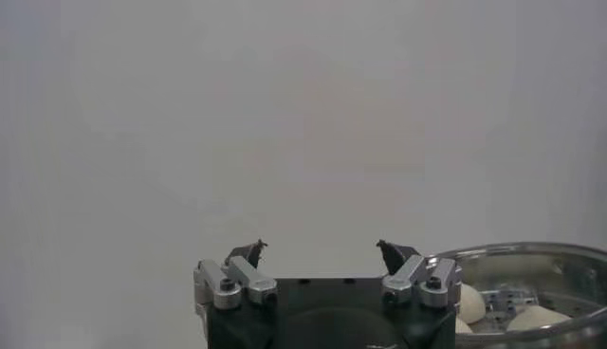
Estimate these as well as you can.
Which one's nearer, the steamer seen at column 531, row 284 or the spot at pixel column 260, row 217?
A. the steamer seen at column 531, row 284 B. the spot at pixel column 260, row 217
A

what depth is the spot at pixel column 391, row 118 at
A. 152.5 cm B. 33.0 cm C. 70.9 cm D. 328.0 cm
C

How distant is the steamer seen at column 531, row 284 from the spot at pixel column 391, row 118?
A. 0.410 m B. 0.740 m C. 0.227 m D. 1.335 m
A

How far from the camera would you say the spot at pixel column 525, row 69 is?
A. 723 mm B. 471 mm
A

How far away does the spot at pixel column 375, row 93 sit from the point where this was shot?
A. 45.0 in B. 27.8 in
B

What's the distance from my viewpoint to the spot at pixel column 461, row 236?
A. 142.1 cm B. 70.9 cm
B

